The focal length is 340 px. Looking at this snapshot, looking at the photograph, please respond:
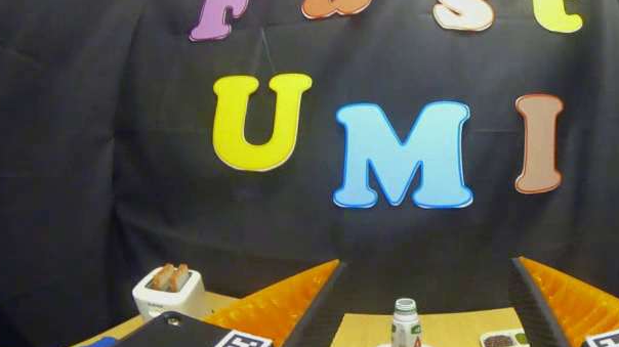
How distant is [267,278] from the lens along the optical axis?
35.18 inches

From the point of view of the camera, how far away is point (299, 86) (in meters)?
0.887

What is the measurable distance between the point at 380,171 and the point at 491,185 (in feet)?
0.908

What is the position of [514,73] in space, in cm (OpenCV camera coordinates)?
(52.1, -30.0, 71.4)

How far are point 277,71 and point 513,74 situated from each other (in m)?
0.655

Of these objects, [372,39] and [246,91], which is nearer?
[372,39]

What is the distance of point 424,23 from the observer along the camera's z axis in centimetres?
79.8

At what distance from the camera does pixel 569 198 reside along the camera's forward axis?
2.168 feet

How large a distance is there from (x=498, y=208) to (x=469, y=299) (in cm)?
28.9

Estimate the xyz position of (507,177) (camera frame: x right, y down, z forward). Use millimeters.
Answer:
(475, 21, 714)

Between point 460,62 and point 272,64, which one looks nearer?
point 460,62

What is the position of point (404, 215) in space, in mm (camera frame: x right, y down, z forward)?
(224, 119, 788)

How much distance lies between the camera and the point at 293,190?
876 mm

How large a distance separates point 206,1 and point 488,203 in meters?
1.163

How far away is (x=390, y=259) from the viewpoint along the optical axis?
31.35 inches

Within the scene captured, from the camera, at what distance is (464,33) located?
764 millimetres

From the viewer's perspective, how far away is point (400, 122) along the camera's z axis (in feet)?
2.630

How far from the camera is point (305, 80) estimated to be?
2.900ft

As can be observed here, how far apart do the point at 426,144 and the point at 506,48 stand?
0.386 m

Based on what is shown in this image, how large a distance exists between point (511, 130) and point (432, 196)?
0.914 feet
